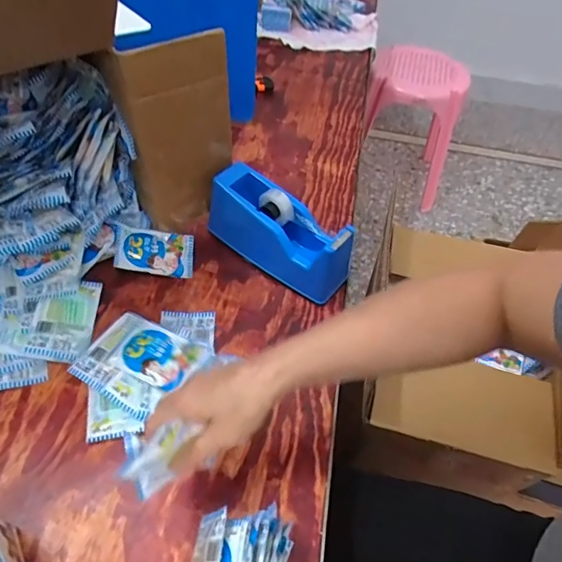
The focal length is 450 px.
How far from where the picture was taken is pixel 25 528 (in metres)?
0.422

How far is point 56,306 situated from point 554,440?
2.079 feet

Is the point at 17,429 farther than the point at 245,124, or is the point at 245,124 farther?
the point at 245,124

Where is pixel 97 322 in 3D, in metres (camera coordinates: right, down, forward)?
(-0.233, 0.053, 0.575)

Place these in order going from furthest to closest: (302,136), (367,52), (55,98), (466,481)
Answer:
(367,52), (302,136), (466,481), (55,98)

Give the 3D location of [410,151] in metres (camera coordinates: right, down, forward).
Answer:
(0.590, -0.590, 2.068)

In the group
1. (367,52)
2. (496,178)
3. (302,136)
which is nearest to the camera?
(302,136)

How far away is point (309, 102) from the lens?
3.159 ft

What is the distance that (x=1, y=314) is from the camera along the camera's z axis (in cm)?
52.7

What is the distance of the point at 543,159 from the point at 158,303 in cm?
205.6

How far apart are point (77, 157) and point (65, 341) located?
0.213m

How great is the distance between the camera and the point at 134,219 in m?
0.637

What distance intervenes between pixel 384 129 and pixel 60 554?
219.3cm

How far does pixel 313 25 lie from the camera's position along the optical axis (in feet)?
4.036

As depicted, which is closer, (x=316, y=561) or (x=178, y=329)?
(x=316, y=561)

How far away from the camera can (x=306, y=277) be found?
22.76 inches

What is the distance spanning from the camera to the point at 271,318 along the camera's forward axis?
58.7 cm

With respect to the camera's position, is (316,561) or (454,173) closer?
(316,561)

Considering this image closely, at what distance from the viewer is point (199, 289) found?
24.11 inches

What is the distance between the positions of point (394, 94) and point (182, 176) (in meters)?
1.202

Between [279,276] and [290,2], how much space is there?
92.9 cm

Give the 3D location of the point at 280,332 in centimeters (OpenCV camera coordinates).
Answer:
(0.0, 6.5, 56.8)

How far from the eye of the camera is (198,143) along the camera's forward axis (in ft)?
1.918
